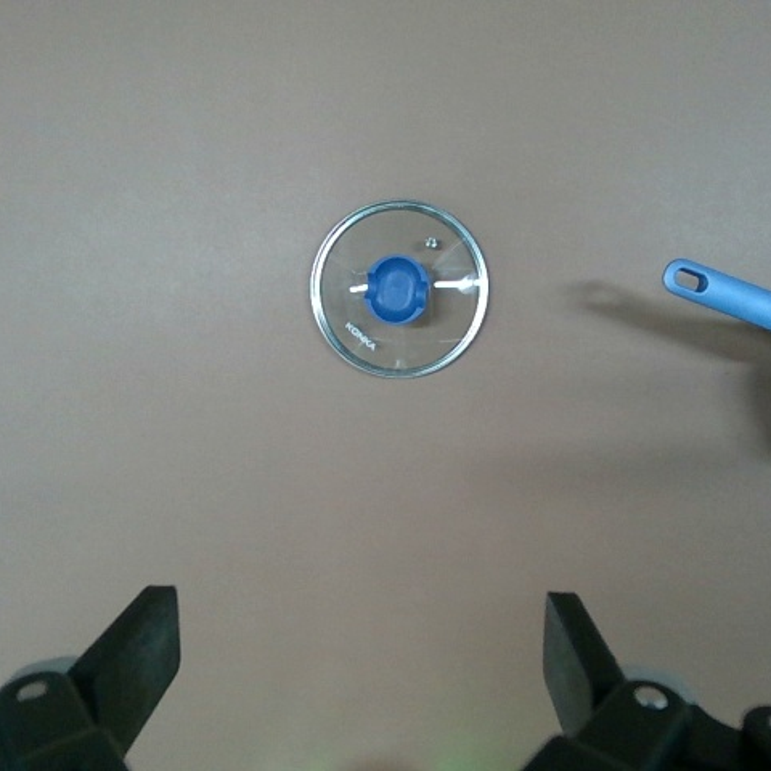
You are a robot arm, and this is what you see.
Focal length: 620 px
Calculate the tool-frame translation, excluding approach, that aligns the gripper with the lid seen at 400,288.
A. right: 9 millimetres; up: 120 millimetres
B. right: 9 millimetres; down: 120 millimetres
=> A
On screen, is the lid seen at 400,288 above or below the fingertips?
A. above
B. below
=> A
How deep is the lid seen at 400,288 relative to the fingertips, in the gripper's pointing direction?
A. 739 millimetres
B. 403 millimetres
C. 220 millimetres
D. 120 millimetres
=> B
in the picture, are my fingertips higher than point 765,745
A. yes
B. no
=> A
